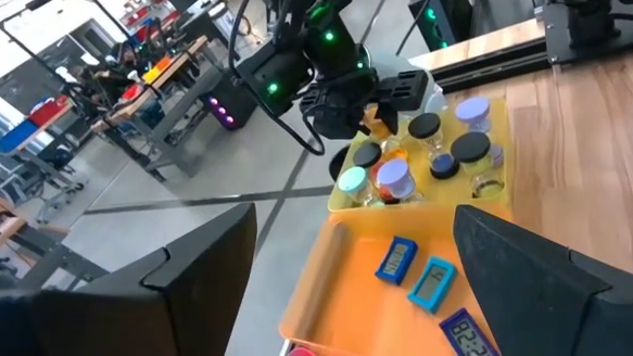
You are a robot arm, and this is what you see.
Input: please estimate depth for the orange tray at (353, 316)
Report lengths in millimetres. Answer in JSON.
Output: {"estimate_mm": 461}
Input: Measure how far the orange tray at (353, 316) sits above or below the gripper's centerline in the wrist view. Report lengths in millimetres. Answer in JSON. Use signs: + is up.
Output: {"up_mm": -290}
